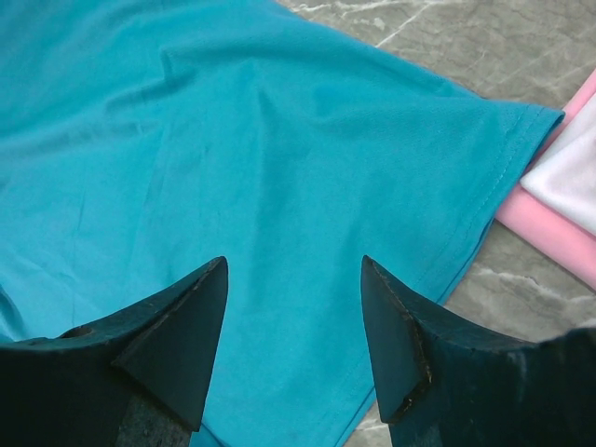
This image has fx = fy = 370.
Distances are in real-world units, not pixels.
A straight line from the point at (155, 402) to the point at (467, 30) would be 0.251 m long.
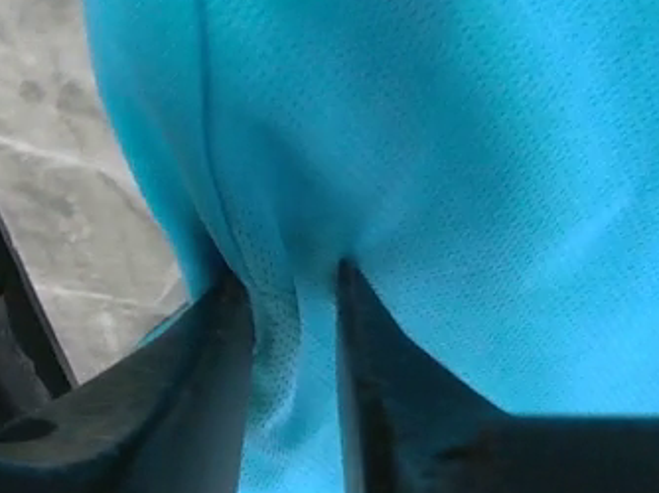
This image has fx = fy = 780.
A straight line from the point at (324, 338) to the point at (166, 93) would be 0.067 m long.
